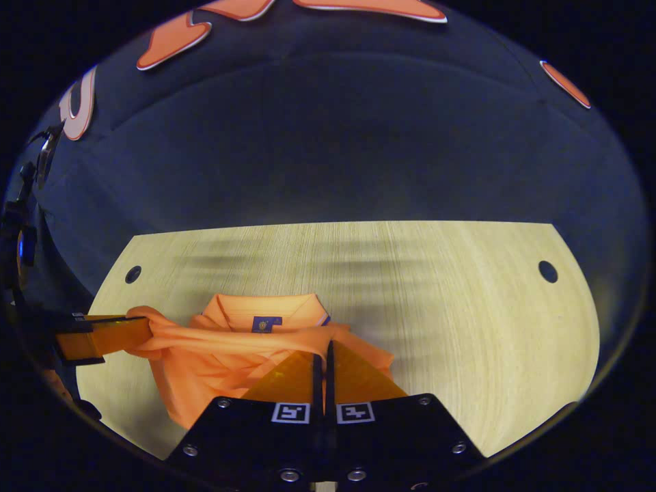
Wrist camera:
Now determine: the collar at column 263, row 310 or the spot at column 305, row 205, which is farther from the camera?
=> the spot at column 305, row 205
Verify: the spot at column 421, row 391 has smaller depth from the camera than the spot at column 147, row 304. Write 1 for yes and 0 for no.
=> 1
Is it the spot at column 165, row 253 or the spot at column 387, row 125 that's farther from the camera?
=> the spot at column 165, row 253
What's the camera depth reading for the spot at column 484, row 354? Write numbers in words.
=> two hundred eight millimetres
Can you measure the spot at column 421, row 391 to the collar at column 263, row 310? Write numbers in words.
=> two hundred forty-one millimetres
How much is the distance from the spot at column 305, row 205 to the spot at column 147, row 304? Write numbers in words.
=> three hundred eighty-four millimetres
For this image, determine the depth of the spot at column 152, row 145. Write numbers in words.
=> two hundred thirty-eight millimetres
